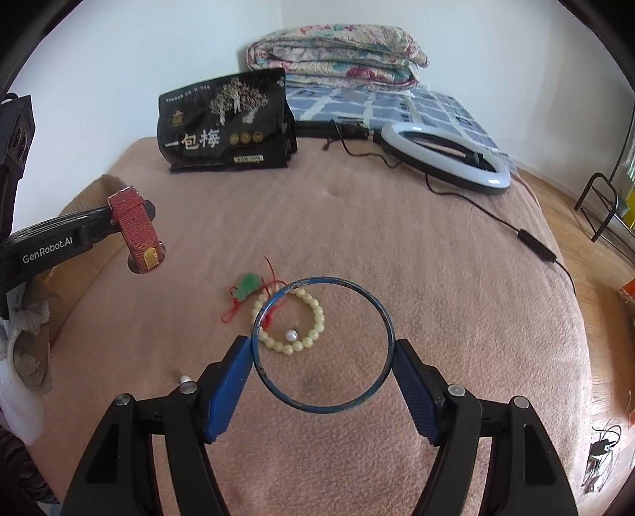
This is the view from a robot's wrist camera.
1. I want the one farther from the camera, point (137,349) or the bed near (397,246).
The bed near (397,246)
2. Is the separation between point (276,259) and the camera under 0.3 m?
Yes
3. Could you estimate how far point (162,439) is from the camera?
0.128 m
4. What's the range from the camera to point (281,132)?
0.291 m
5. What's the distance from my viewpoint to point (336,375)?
0.165 m
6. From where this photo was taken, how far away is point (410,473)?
0.118 m
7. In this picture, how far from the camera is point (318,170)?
0.330 m
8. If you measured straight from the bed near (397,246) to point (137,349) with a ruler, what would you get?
0.273 m
